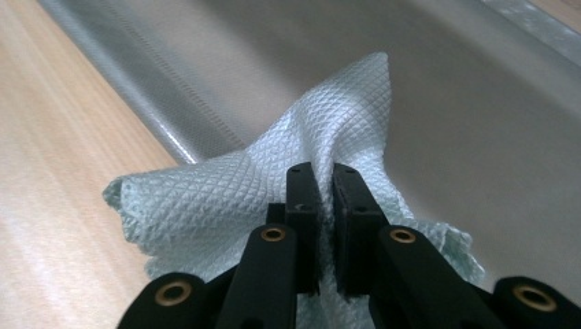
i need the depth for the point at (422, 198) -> About 13.1 cm.
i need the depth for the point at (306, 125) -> About 10.4 cm.
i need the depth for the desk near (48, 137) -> About 11.8 cm.
